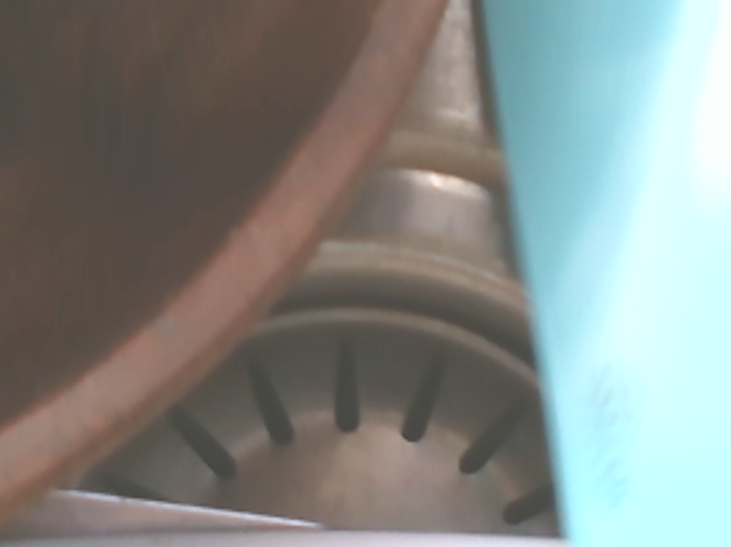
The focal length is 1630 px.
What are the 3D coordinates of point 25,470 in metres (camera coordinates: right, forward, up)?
(-0.031, 0.149, -0.018)

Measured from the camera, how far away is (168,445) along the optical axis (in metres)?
0.213

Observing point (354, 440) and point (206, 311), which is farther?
point (354, 440)

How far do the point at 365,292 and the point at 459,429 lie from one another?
2.2 cm

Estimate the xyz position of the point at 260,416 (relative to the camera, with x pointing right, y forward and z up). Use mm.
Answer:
(-14, 214, -19)

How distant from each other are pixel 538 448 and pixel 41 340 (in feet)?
0.219

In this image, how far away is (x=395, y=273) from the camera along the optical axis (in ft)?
0.696

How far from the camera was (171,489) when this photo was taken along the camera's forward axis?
21.2 centimetres

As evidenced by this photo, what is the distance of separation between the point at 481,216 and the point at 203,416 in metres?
0.045

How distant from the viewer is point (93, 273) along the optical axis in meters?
0.189

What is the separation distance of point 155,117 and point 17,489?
0.060 meters

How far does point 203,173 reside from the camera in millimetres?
186

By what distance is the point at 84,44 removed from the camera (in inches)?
7.91

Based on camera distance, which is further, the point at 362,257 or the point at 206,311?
the point at 362,257

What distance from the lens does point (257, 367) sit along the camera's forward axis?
21.3 centimetres

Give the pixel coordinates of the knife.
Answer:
(708, 281)

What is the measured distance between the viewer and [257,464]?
214 mm
